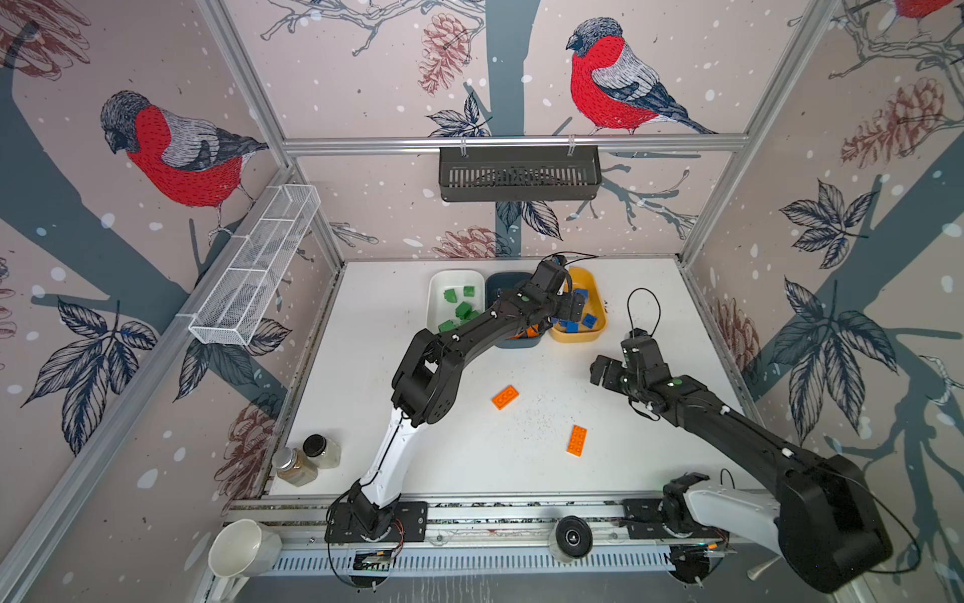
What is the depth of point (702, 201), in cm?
111.1
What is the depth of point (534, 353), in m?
1.006
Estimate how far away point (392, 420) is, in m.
0.606
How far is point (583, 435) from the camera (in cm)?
85.8
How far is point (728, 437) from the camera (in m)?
0.514
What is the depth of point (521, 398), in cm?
92.3
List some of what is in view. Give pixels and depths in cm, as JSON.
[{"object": "orange lego brick lone", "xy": [578, 435], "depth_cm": 85.6}, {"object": "orange lego brick tilted", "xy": [508, 394], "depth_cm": 92.0}]
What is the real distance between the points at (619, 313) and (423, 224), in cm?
67.1
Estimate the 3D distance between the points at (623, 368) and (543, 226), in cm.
56.6
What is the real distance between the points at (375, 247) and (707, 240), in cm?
108.7
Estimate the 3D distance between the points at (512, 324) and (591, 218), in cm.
64.6
